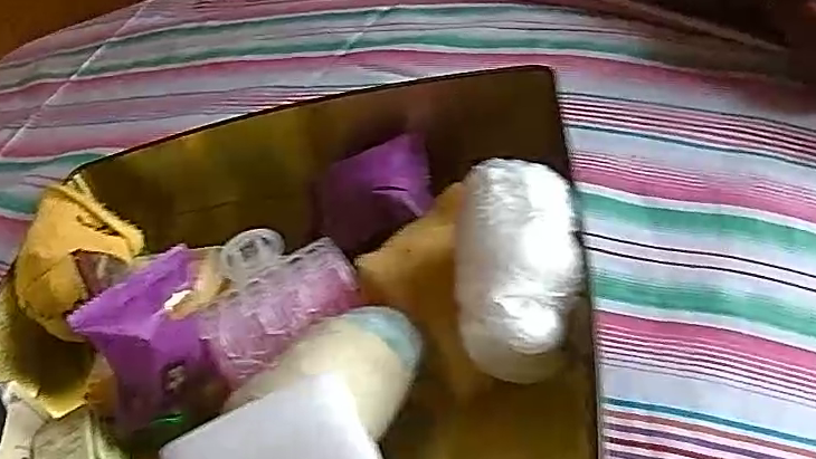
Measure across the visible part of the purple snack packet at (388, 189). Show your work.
Actual span ~ 5.8 cm
Edges: (317, 220), (428, 172)
Span in pixels = sqrt((428 - 317)**2 + (220 - 172)**2) = 121 px
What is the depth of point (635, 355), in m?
0.25
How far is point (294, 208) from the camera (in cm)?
35.0
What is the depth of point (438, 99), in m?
0.31
